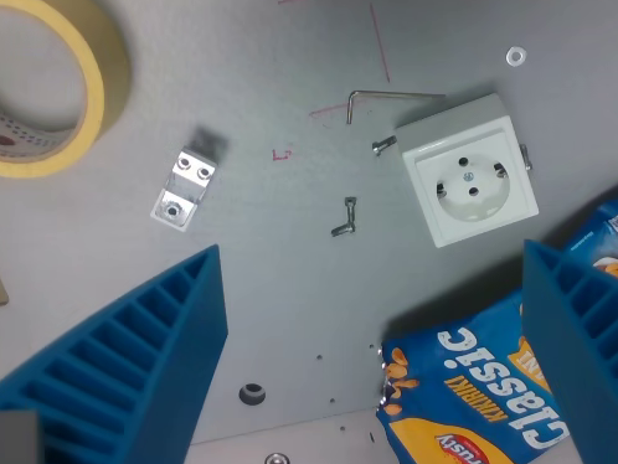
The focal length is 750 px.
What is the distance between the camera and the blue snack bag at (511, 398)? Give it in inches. Approximately 18.9 in.
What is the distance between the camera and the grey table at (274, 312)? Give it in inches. Approximately 19.6 in.
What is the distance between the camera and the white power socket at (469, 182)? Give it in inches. Approximately 16.9 in.
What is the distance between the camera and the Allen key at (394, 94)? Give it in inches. Approximately 17.3 in.
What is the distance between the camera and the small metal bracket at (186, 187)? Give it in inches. Approximately 17.2 in.
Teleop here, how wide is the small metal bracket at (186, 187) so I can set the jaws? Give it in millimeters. Just about 22 mm.
